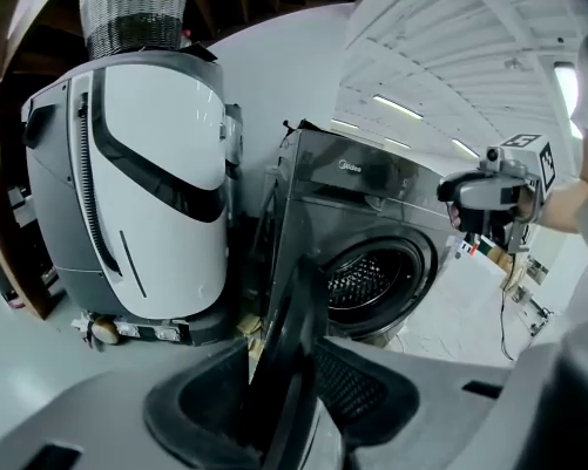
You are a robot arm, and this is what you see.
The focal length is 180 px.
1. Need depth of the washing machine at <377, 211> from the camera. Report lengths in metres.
0.378
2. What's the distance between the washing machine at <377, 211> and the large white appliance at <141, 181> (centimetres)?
55.7
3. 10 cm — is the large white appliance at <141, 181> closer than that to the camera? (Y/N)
N.
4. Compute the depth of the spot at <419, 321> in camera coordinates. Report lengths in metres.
1.395
